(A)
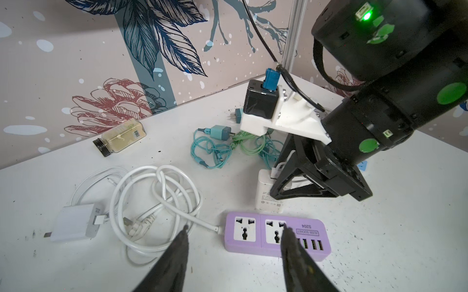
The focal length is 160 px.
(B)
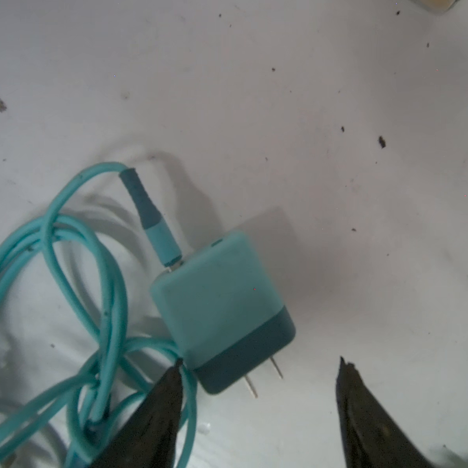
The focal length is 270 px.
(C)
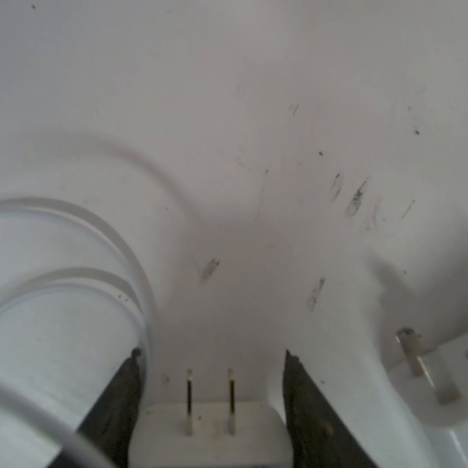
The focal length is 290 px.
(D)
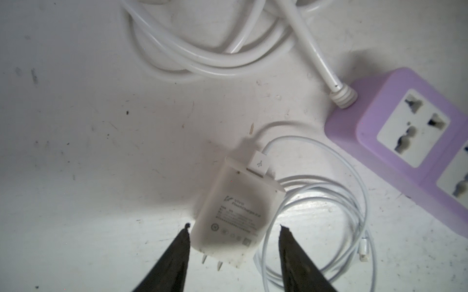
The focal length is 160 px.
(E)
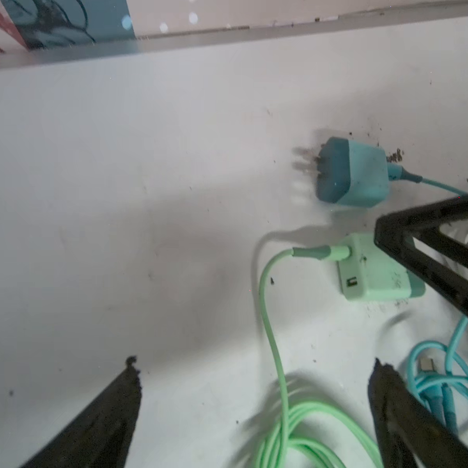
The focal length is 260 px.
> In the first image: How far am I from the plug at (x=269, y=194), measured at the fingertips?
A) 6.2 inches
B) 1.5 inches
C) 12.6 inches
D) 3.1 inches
A) 6.2 inches
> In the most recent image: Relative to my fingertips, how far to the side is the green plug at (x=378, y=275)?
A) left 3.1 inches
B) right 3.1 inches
B) right 3.1 inches
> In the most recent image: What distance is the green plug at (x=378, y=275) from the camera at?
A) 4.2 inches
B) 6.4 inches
B) 6.4 inches
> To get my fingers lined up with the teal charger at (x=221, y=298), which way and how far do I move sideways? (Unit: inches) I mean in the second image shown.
left 0.5 inches
